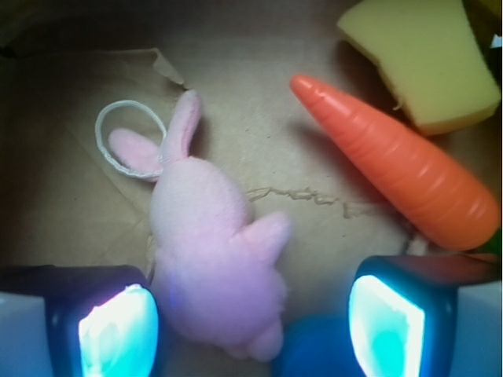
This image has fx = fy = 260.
Q: is the orange carrot thinner than 2.1 inches across
A. Yes
B. No
A: A
Q: how far between the orange carrot located at (401, 165) and the pink bunny located at (207, 255)
A. 6.8 inches
B. 10.6 inches
C. 4.4 inches
D. 2.8 inches
A: D
